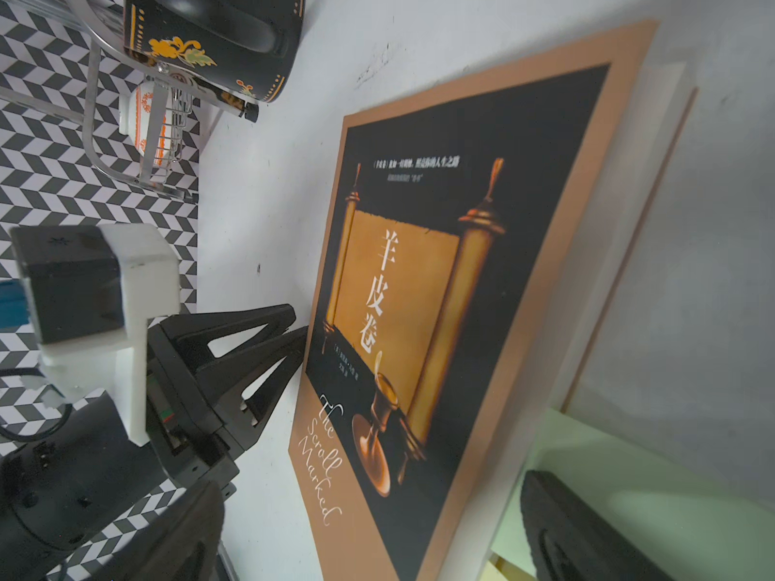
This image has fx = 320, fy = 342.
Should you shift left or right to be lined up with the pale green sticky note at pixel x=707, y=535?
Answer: Right
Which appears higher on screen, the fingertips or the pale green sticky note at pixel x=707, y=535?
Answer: The fingertips
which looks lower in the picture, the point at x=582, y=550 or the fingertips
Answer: The point at x=582, y=550
